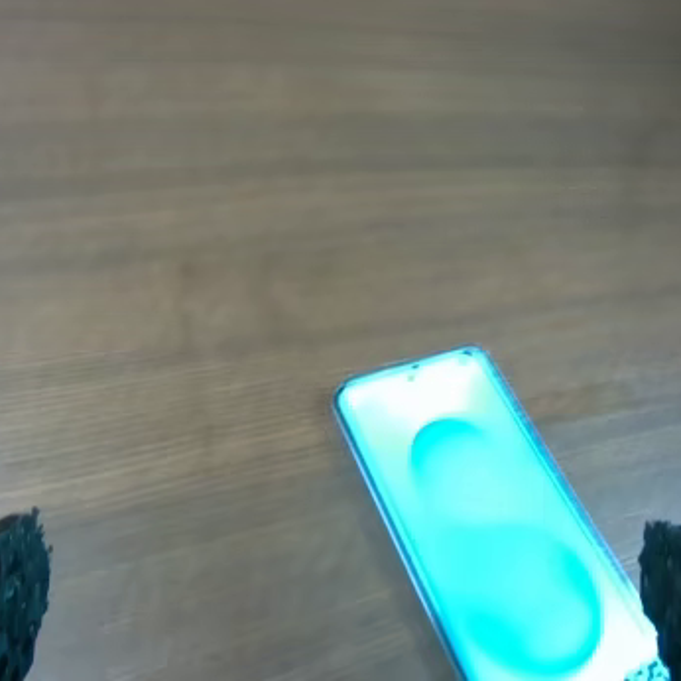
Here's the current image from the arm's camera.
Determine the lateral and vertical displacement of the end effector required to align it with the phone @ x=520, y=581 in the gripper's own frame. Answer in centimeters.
right 5.6 cm; down 9.9 cm
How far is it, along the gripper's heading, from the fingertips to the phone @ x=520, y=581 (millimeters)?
about 84 mm
